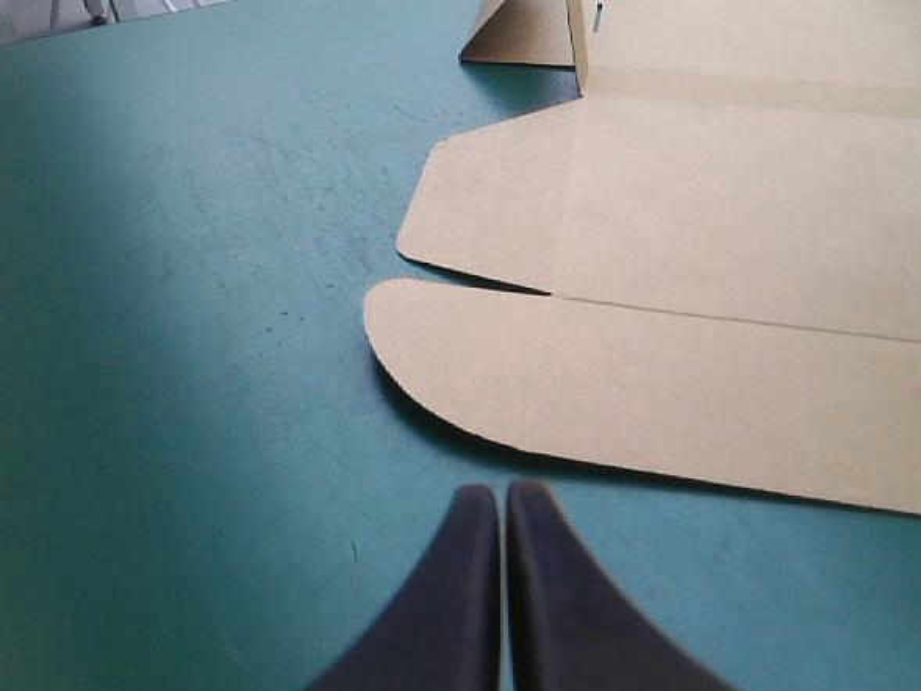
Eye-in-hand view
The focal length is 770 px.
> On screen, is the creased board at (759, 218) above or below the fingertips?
above
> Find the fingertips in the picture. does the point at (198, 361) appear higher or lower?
higher
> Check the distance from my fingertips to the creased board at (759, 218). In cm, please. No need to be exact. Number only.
39
